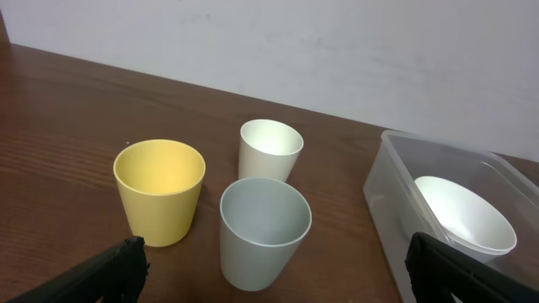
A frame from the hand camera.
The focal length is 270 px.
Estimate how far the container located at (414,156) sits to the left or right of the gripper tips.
20.0 cm to the right
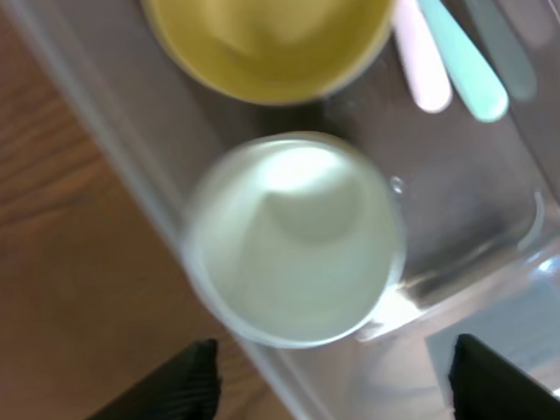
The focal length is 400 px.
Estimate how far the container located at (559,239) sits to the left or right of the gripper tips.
14.9 cm to the right
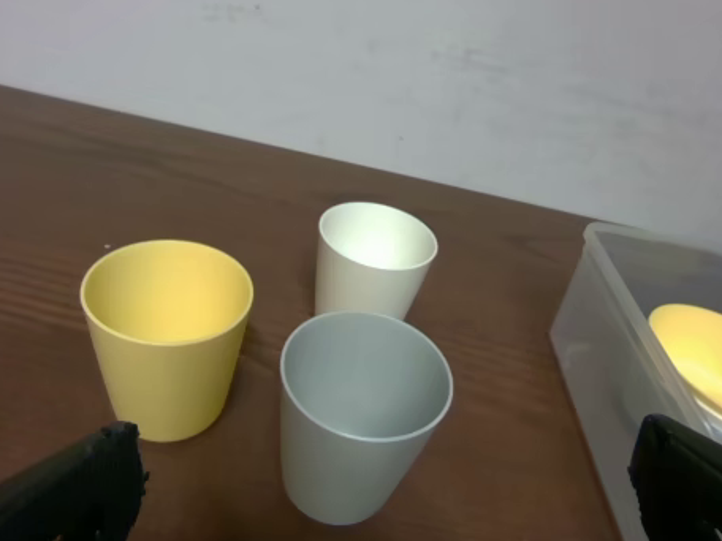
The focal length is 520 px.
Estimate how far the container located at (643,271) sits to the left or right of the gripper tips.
19.7 cm to the right
